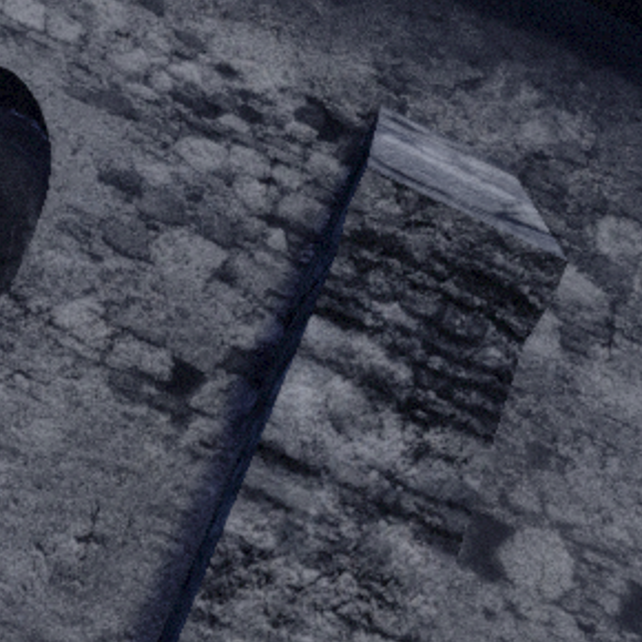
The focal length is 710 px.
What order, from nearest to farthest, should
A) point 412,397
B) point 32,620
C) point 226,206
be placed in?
point 412,397, point 32,620, point 226,206

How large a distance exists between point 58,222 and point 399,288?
5.60 feet

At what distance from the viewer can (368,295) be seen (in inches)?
85.3

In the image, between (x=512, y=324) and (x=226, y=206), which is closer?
(x=512, y=324)

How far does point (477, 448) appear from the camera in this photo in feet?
6.88

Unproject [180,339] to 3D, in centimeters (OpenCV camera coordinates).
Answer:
(-63, 9, 306)

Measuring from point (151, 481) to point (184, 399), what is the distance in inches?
14.6

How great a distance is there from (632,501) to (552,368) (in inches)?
26.6

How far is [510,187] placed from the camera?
3007mm

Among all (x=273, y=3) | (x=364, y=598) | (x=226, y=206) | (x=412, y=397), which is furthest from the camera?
(x=273, y=3)

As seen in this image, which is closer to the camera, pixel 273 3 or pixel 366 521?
pixel 366 521

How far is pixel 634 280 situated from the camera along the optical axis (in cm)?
363

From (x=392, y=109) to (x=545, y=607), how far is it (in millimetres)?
2378

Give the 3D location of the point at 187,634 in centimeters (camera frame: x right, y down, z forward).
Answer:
(-35, 80, 176)

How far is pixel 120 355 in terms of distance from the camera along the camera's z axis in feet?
9.80

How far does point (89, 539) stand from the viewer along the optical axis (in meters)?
2.76

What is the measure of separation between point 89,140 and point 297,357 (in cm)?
181

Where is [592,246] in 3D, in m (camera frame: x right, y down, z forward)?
(1.31, -0.36, 3.63)

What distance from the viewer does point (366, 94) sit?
360 centimetres

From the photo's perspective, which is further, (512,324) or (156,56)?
(156,56)

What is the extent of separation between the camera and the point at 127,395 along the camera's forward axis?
9.68 feet

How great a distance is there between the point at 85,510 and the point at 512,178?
2.32m

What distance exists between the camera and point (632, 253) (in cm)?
367
